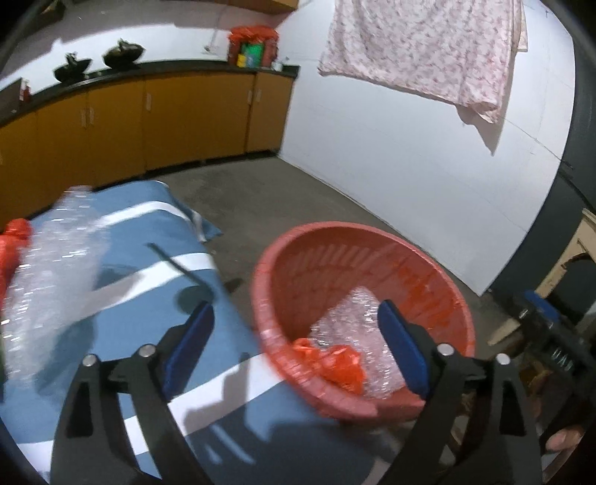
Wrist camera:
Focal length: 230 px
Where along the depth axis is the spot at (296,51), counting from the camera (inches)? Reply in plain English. Looking through the camera, the spot at (296,51) is about 56 inches away.
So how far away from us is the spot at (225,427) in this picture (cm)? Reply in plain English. The camera is separated from the spot at (225,427) by 11 centimetres.
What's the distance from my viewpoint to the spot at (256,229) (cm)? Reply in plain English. The camera sees the spot at (256,229) at a depth of 113 centimetres.
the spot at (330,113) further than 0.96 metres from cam yes
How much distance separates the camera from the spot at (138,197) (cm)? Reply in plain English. The estimated depth of the spot at (138,197) from the camera is 29 centimetres.
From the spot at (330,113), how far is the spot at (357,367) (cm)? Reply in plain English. As the crow flies, the spot at (330,113) to the spot at (357,367) is 161 centimetres.
